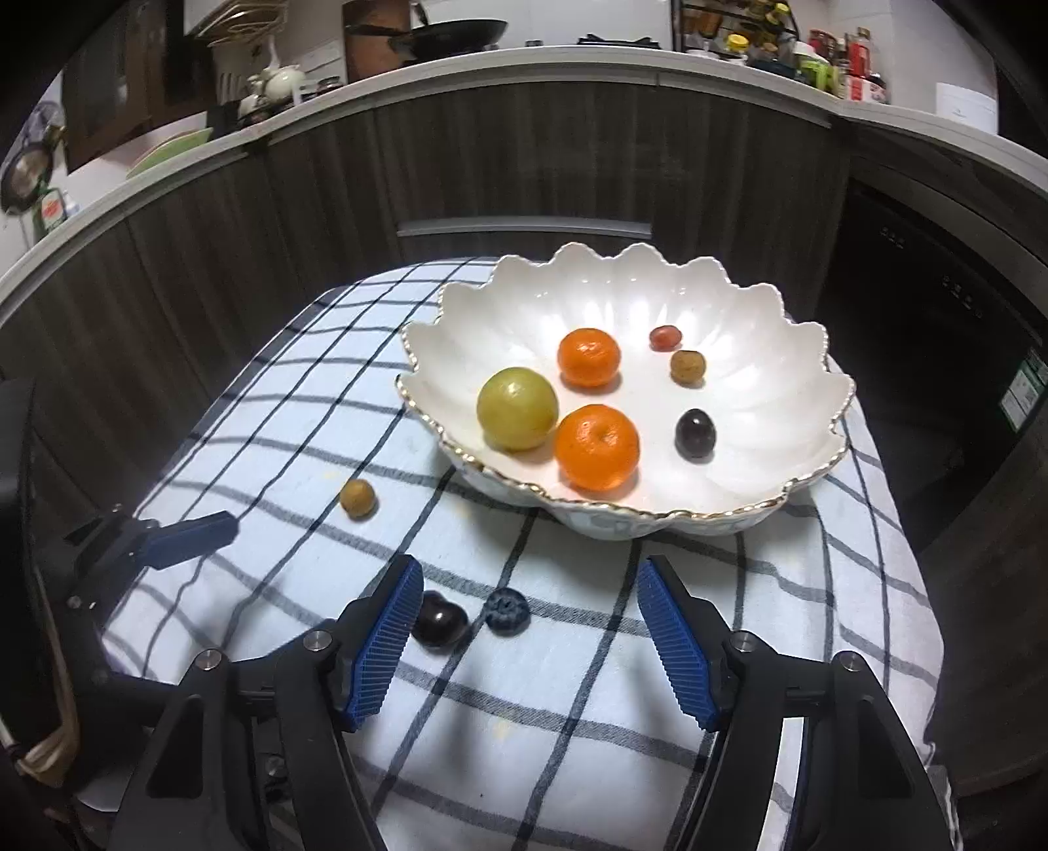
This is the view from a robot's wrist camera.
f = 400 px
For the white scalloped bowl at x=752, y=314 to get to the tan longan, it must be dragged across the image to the left.
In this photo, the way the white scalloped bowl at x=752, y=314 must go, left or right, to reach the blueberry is left.
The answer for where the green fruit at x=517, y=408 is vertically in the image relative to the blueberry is up.
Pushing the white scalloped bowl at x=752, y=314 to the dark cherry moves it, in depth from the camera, closer
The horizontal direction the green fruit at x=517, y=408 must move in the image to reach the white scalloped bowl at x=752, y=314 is right.
